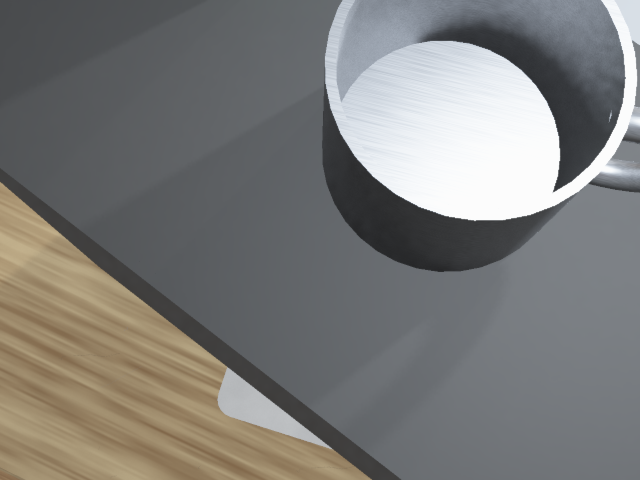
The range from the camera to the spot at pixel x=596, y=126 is 305 mm.
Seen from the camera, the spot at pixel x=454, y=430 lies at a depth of 339 mm.
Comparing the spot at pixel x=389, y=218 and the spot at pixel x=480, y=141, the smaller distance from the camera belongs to the spot at pixel x=389, y=218.
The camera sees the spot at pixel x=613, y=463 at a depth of 338 mm.
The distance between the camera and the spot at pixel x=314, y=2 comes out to 369 mm.
